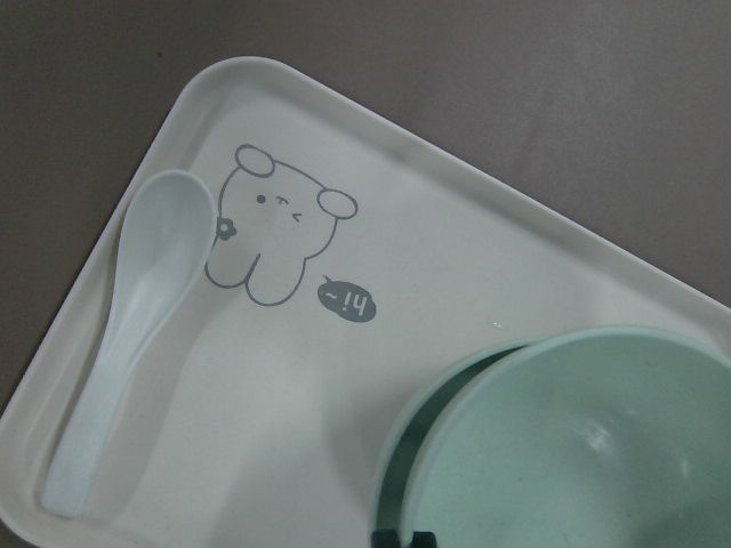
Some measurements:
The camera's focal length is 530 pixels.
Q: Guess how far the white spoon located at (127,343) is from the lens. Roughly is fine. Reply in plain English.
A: The z-distance from the camera to the white spoon located at (127,343) is 8 inches.
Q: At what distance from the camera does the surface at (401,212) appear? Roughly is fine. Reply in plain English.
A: From the viewpoint of this photo, the surface at (401,212) is 10 inches away.
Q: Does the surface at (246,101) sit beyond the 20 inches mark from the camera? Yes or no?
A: No.
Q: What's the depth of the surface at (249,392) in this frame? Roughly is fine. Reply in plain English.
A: The surface at (249,392) has a depth from the camera of 9 inches.
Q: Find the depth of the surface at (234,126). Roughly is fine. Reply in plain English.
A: Looking through the camera, the surface at (234,126) is about 9 inches away.
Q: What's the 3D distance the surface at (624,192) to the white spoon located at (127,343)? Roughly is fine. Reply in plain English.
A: Straight-line distance, the surface at (624,192) to the white spoon located at (127,343): 9 inches.
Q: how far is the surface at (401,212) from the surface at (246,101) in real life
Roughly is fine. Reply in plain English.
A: The distance separating the surface at (246,101) and the surface at (401,212) is roughly 3 inches.
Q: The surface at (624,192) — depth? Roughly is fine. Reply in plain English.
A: By my estimate, the surface at (624,192) is 10 inches from the camera.
